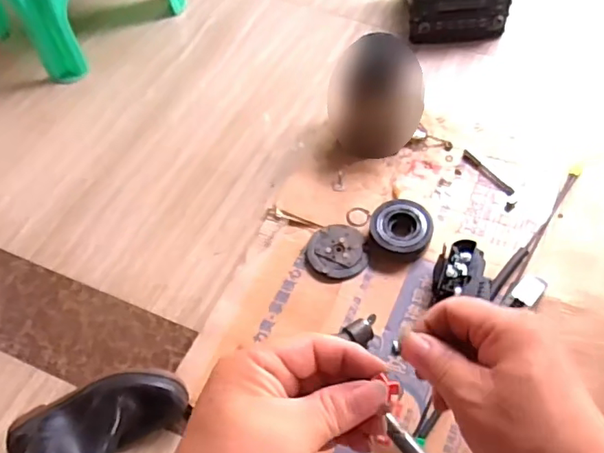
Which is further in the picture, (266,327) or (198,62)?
(198,62)

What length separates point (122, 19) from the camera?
1438 millimetres

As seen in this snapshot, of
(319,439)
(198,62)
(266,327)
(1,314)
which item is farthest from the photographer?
(198,62)

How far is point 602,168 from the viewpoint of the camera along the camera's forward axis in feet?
3.14

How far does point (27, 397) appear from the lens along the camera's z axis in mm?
854

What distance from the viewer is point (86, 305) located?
0.94 meters

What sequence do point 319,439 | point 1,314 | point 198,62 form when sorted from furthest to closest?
point 198,62 → point 1,314 → point 319,439

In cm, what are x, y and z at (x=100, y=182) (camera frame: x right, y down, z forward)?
(-37.9, -7.8, 110.7)

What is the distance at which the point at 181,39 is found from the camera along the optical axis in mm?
1362

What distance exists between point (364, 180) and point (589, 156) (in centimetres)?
41.3

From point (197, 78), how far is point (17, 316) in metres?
0.62

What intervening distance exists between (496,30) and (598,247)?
56.2 cm

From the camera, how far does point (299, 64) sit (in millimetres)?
1249

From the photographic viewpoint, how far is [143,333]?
89.6 cm

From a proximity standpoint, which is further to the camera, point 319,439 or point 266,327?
point 266,327

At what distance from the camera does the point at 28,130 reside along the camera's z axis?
48.19 inches

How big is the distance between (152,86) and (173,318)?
590 mm

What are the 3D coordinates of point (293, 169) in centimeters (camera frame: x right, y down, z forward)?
(-1.4, -10.3, 104.9)

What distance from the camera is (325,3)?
138.6 centimetres

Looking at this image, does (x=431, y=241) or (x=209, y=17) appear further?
(x=209, y=17)

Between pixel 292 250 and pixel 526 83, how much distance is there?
2.033ft

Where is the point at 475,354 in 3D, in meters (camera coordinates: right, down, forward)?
(0.091, 0.067, 0.276)

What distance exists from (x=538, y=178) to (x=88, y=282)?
805 mm
